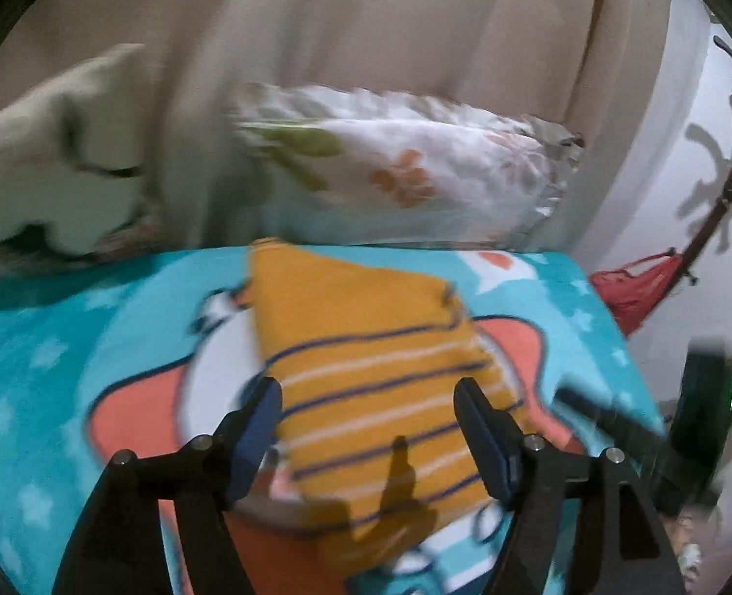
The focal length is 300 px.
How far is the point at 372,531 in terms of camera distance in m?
0.149

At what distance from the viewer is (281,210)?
34.8 centimetres

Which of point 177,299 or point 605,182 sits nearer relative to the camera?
point 177,299

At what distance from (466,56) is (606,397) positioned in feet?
1.692

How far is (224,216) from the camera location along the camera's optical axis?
0.376 meters

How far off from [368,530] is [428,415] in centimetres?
9.4

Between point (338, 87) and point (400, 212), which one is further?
point (400, 212)

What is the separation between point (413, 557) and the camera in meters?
0.172

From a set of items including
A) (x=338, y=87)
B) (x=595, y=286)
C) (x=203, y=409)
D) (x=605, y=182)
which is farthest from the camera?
(x=595, y=286)

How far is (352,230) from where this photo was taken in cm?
38.3

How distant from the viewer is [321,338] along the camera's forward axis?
23.8cm

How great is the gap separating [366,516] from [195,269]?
31.2 centimetres

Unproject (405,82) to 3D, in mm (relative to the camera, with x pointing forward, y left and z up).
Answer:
(284, -45, 253)

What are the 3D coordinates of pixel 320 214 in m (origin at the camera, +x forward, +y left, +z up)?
(0.355, 0.056, 0.102)

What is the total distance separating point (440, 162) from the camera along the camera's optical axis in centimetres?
32.5

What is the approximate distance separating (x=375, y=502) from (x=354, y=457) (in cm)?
3.5

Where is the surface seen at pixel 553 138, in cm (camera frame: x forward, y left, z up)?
(34.2, -28.5, 24.3)

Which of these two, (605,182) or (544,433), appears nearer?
(544,433)

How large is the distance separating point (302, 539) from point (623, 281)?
34.79 inches

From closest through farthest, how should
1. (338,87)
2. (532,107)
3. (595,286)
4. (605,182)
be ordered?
1. (338,87)
2. (532,107)
3. (605,182)
4. (595,286)

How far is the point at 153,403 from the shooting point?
204mm

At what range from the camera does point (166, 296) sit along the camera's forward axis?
10.97 inches

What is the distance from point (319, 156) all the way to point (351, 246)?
0.142 m
